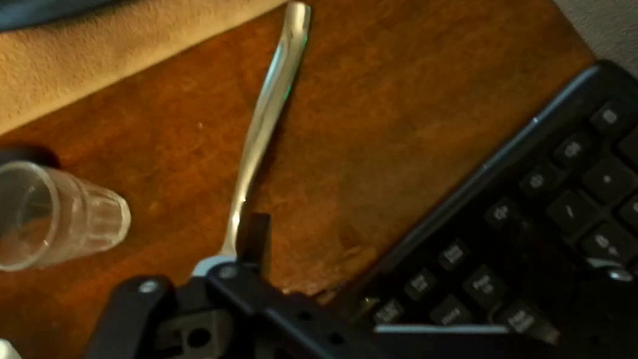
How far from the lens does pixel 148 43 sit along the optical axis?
26.1 centimetres

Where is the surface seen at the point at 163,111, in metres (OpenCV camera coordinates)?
(-0.091, -0.040, 0.258)

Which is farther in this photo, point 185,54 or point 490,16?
point 185,54

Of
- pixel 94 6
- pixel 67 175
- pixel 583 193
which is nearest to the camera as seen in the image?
pixel 583 193

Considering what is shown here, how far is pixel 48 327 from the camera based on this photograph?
0.852ft

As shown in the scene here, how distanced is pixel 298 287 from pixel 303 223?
33mm

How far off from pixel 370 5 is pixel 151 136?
144mm

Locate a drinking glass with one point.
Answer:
[24, 216]

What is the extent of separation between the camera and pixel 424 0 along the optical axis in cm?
22.9

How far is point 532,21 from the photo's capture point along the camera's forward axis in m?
0.216

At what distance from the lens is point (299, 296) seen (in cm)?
9.9

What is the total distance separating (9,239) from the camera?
211mm

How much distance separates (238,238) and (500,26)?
17.0 centimetres

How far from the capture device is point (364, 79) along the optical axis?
0.759ft

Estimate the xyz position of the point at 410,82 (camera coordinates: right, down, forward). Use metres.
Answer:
(0.046, -0.049, 0.226)

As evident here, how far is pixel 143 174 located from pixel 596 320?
0.757 ft

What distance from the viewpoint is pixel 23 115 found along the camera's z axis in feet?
0.927

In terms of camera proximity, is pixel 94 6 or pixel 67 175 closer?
pixel 67 175

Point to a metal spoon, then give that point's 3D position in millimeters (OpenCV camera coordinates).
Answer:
(271, 97), at (-26, -44, 238)
